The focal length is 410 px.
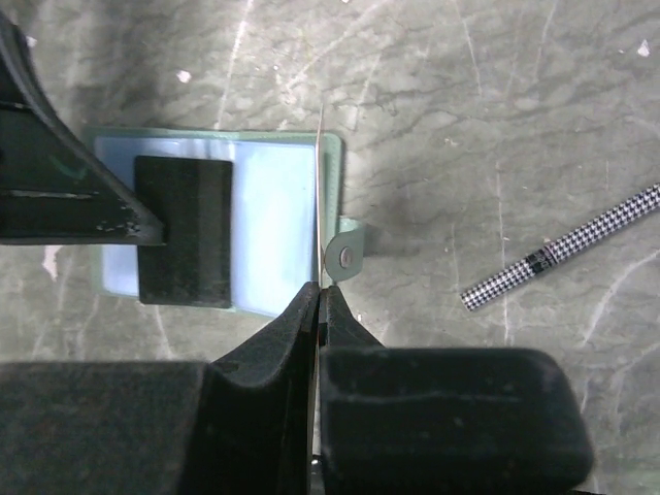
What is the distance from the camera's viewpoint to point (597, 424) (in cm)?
19.8

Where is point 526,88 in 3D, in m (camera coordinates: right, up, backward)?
(0.086, 0.071, -0.183)

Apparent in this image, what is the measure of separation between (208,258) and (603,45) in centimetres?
21.8

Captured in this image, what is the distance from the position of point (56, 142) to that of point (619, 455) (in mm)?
313

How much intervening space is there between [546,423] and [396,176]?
0.18 meters

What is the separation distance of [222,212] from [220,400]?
19.8cm

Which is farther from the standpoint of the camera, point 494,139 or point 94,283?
point 94,283

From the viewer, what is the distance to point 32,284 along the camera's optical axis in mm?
280

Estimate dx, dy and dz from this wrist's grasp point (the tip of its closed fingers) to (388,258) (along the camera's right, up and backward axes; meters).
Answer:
(0.029, 0.010, -0.062)

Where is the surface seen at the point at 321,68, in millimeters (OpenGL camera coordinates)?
(-8, 90, -206)

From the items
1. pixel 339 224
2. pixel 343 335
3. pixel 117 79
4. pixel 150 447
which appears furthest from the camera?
pixel 117 79

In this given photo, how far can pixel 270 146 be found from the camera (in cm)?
21.4

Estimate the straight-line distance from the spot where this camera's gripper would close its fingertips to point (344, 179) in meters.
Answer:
0.08

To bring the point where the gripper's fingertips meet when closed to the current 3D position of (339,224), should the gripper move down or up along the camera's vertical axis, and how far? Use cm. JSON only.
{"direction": "up", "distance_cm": 2.8}

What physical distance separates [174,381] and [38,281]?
0.31m

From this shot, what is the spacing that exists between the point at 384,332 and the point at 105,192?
0.534 ft

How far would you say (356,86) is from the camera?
0.664 ft

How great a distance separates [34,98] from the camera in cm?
17.9

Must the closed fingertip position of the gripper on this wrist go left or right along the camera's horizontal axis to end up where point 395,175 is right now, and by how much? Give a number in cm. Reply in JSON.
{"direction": "right", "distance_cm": 3.2}

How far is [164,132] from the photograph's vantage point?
0.23 metres

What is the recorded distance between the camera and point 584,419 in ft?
0.65

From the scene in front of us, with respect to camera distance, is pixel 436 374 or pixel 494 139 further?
pixel 494 139

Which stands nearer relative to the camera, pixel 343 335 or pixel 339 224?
pixel 343 335

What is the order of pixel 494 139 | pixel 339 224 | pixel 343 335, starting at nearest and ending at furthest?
pixel 343 335 < pixel 494 139 < pixel 339 224

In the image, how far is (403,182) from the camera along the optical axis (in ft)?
0.67

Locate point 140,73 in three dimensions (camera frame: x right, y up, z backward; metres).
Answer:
(-0.114, 0.099, -0.233)

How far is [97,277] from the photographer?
26.4cm
